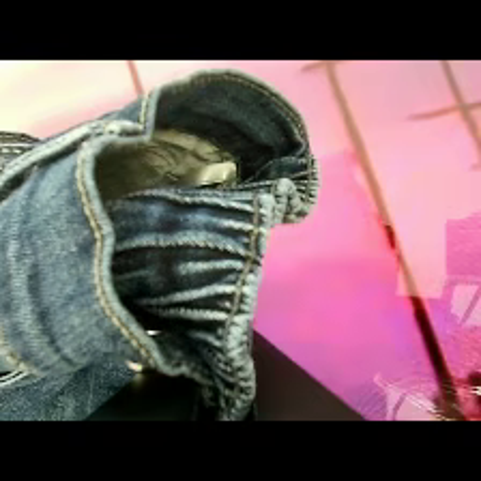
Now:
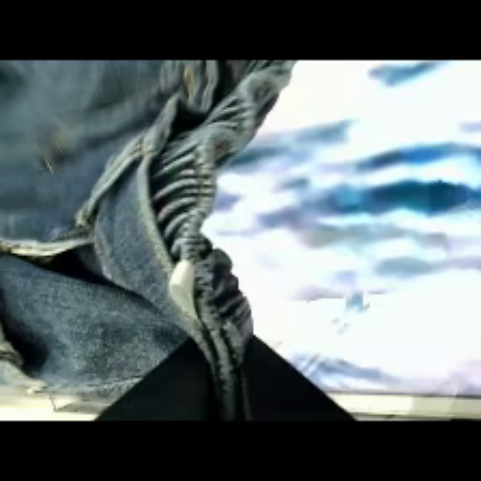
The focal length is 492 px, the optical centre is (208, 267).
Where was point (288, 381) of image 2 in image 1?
on the gripper
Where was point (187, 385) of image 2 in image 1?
on the gripper
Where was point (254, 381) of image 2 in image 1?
on the gripper
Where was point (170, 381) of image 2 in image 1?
on the gripper
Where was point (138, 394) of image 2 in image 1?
on the gripper
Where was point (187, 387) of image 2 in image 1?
on the gripper
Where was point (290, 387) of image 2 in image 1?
on the gripper
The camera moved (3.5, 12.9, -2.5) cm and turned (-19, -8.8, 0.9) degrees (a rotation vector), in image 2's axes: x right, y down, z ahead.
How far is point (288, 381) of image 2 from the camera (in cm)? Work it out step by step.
Match in image 1: it moves with the camera, so can't triangulate
Depth by eye ≈ 12.0 cm
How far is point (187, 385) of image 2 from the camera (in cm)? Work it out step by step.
Match in image 1: it moves with the camera, so can't triangulate
Depth by eye ≈ 11.7 cm
